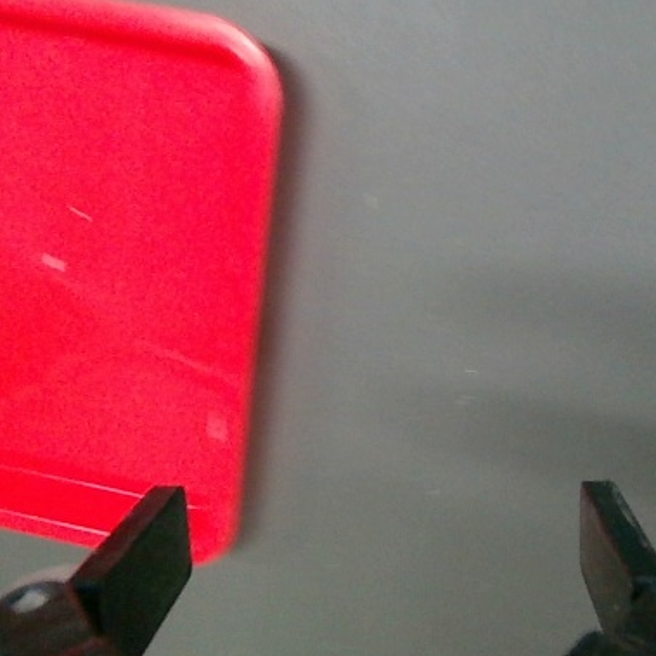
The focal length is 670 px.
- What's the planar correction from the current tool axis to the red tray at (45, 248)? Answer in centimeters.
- 22.5 centimeters to the left and 5.6 centimeters up
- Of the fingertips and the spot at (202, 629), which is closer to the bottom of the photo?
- the spot at (202, 629)
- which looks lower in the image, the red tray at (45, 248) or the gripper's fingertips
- the gripper's fingertips
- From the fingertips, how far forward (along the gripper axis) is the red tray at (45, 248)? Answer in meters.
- about 0.250 meters
